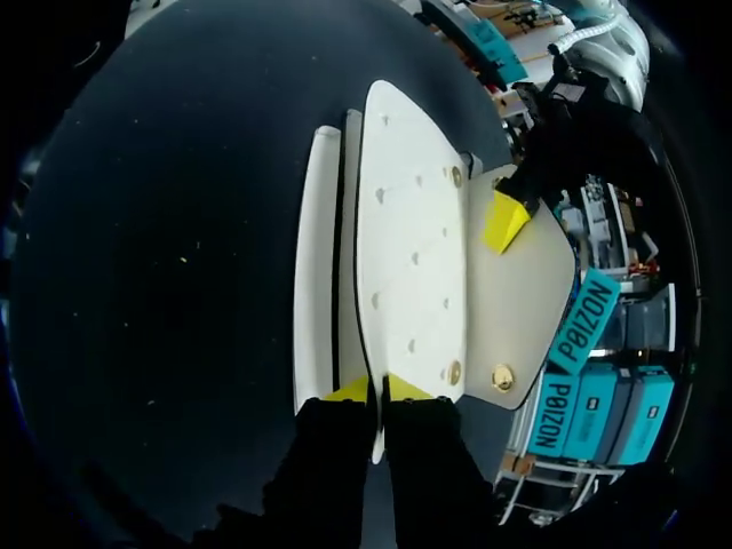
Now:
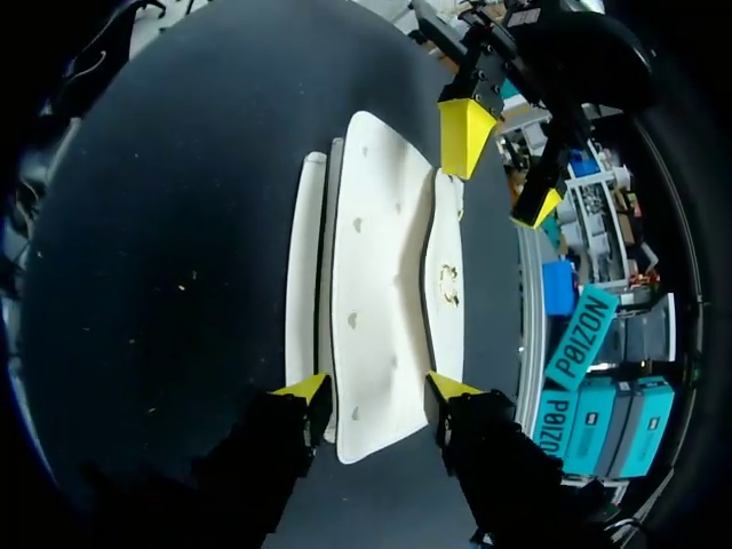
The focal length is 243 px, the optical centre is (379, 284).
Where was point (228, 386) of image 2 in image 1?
[235, 370]
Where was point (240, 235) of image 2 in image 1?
[249, 202]
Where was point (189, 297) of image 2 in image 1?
[191, 272]
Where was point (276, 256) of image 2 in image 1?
[288, 226]
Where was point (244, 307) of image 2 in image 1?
[253, 280]
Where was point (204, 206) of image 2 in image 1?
[209, 173]
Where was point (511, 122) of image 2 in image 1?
[513, 107]
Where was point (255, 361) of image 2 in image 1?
[266, 341]
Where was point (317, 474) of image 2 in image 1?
hidden
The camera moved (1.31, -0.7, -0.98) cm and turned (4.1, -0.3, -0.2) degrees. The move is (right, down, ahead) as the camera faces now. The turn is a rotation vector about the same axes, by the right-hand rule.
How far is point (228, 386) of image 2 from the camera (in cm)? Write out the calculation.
Match in image 1: (235, 370)
Lens distortion: too large to triangulate
Depth: about 11.2 cm
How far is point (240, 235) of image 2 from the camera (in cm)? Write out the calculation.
Match in image 1: (249, 202)
Lens distortion: too large to triangulate
Depth: about 12.7 cm
